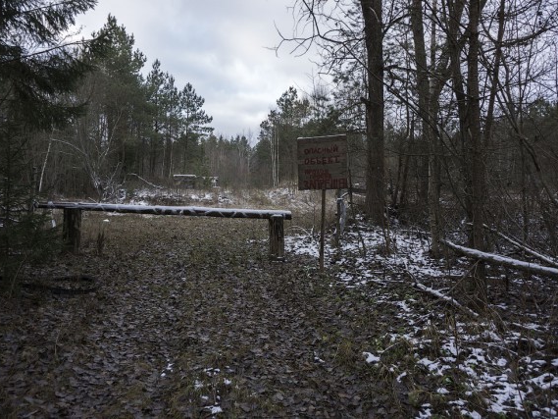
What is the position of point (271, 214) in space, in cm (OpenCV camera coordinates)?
(-18, 11, 810)

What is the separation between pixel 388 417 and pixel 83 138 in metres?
20.1

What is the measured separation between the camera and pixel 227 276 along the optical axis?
7.14 metres

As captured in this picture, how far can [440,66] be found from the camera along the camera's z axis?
23.3ft

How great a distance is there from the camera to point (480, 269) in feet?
15.8

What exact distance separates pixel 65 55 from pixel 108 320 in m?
4.66

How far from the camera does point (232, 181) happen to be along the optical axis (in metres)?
41.2

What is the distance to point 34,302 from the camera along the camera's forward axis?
17.1 feet

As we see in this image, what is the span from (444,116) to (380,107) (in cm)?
352

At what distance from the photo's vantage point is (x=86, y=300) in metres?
5.44

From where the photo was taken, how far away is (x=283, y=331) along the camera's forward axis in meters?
4.79

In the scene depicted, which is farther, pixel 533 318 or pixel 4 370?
pixel 533 318

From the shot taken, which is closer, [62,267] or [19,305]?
[19,305]

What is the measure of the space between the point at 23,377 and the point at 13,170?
3.03m

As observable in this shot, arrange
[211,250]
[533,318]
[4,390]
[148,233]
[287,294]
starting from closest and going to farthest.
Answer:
[4,390], [533,318], [287,294], [211,250], [148,233]

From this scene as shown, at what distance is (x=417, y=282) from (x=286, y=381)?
2855mm

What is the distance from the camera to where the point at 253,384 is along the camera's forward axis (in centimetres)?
352

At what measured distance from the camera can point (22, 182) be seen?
5.50 m

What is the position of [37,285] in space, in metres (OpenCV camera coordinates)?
(-3.74, 1.17, 5.53)

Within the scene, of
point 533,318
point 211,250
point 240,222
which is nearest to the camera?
point 533,318

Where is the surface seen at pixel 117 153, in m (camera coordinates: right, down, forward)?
(-13.08, -4.52, 28.99)

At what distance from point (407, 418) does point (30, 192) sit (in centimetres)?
558

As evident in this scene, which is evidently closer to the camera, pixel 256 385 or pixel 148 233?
pixel 256 385
